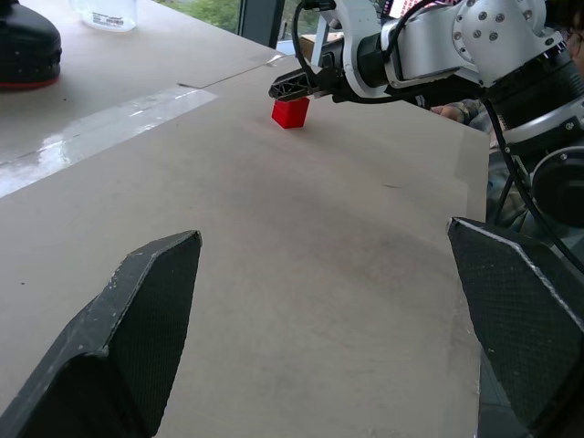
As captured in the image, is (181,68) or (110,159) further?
(181,68)

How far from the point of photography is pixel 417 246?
32.1 centimetres

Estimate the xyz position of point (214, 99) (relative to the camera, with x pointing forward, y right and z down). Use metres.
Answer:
(0.459, -0.099, -0.154)

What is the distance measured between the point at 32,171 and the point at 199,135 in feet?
0.51

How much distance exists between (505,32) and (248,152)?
0.24 m

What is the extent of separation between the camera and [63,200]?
26.8 cm

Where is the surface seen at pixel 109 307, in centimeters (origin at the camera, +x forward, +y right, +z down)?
(6.3, -3.2, 1.5)

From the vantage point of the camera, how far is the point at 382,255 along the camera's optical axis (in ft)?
0.99

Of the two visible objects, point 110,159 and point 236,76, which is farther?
point 236,76

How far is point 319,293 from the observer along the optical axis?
0.26 meters

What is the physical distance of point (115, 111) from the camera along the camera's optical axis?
1.251 ft

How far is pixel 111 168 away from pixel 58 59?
162 mm

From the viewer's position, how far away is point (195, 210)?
29.2 centimetres

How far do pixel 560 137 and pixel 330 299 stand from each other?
0.21 metres

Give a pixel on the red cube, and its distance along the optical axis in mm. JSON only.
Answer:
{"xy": [290, 111], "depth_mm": 427}

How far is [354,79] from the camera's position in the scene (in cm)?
31.8

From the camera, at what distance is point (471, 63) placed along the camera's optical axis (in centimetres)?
27.5

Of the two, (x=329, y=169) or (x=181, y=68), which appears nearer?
(x=329, y=169)
